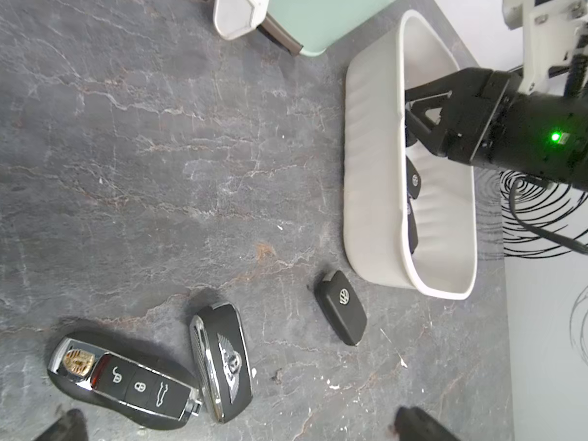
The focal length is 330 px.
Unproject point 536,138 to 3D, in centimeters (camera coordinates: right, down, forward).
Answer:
(17.7, -5.6, 28.1)

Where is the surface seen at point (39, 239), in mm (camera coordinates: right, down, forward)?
(-122, 8, 139)

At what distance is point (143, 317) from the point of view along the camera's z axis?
171 millimetres

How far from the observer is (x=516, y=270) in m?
0.750

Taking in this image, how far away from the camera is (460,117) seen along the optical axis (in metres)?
0.298

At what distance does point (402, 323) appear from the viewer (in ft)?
1.277

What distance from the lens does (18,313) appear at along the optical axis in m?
0.129

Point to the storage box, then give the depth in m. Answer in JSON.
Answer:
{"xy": [370, 168], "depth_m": 0.302}

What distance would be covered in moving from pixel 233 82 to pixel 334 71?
5.49 inches

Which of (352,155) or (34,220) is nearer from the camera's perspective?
(34,220)

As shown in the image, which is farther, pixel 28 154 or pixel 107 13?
pixel 107 13

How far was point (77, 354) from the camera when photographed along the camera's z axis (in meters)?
0.134

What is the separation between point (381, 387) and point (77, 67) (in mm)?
358

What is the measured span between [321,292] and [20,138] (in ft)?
0.734

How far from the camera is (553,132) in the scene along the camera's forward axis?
27.5 centimetres

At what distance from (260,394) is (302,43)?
0.825 feet

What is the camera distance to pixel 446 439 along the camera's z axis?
81 mm

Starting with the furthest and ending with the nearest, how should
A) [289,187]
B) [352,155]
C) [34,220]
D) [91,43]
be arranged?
[352,155]
[289,187]
[91,43]
[34,220]
